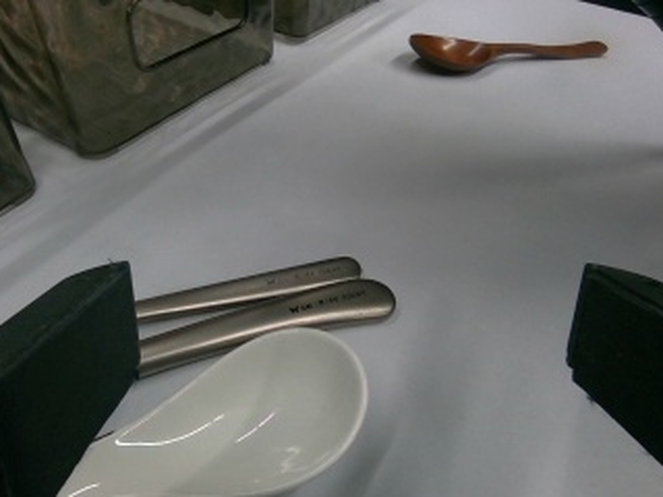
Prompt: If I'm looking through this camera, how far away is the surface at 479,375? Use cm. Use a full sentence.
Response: From the viewpoint of this photo, the surface at 479,375 is 15.6 centimetres away.

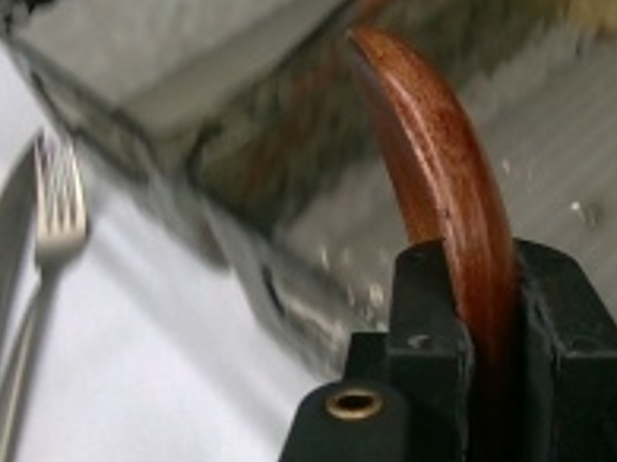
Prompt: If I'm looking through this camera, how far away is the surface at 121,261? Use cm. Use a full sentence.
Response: From the viewpoint of this photo, the surface at 121,261 is 32.1 centimetres away.

